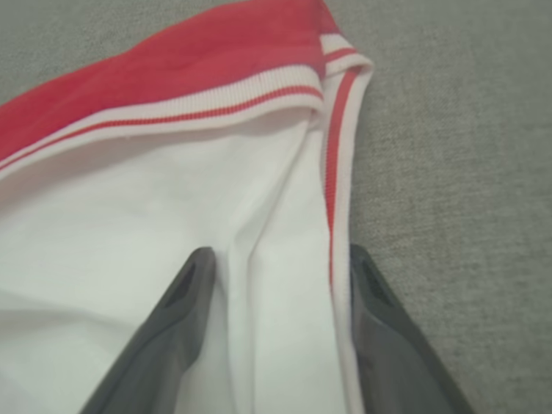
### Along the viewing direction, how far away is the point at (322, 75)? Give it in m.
Looks like 0.108 m.

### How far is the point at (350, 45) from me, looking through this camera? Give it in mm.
About 118 mm from the camera.

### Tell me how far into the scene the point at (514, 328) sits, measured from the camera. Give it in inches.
Maybe 3.0 in.

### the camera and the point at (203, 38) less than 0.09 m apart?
no

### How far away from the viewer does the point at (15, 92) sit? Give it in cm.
That's 18.0 cm.

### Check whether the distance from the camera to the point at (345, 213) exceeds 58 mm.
yes

